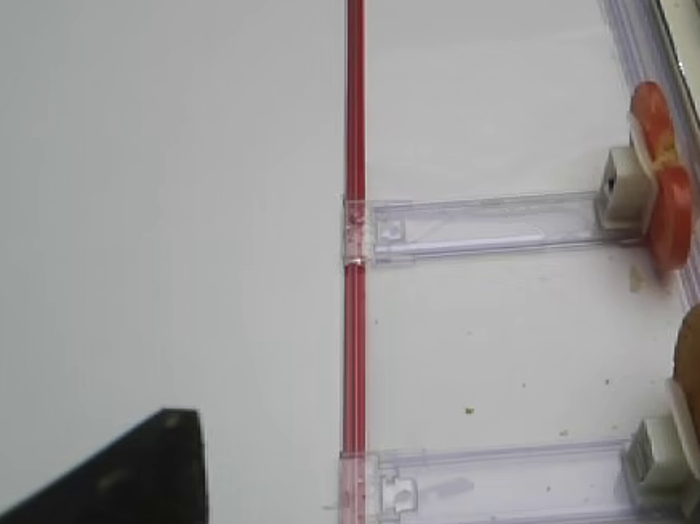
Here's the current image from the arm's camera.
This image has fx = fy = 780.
Q1. Work out how far the tomato slice at pixel (670, 226) is from the camera's viewpoint.
A1. approximately 0.34 metres

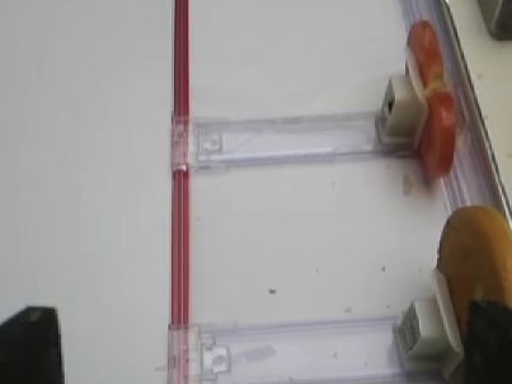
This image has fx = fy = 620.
Q2. Work out how far the tomato slice at pixel (437, 146) is from the camera's viewpoint.
A2. approximately 0.33 metres

